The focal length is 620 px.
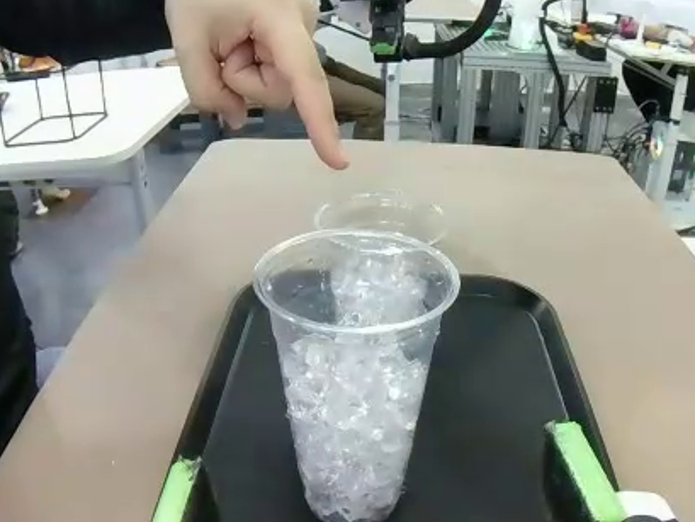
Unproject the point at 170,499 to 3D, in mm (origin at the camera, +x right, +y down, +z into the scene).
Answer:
(-37, 49, 118)

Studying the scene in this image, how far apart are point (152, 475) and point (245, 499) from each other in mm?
64

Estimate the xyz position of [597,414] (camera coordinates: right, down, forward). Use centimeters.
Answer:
(17.5, 10.8, 40.0)

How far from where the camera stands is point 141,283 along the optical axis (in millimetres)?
547

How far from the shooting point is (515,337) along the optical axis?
476 mm

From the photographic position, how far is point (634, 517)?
0.10m

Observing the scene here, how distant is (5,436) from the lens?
0.47 m

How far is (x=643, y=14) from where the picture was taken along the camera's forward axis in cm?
214.9

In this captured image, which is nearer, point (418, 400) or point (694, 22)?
point (418, 400)

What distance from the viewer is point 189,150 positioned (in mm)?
3164

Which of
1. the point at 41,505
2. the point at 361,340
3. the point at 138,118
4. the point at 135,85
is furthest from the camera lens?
the point at 135,85

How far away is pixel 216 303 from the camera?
0.52 m

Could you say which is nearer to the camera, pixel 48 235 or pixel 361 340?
pixel 361 340

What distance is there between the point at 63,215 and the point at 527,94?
2.12 m

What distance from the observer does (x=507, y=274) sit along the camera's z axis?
561 millimetres

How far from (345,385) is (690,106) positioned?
2.84m

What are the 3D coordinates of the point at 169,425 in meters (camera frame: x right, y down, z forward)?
(-0.121, 0.111, 0.395)

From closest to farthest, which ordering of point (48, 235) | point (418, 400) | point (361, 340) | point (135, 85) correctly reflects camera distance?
point (361, 340) < point (418, 400) < point (135, 85) < point (48, 235)

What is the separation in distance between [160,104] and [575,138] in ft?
6.17

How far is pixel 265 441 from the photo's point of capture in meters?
0.38

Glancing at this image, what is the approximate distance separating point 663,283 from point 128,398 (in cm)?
49.3

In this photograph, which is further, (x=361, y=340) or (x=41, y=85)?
(x=41, y=85)

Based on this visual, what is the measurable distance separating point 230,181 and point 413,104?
3175 mm
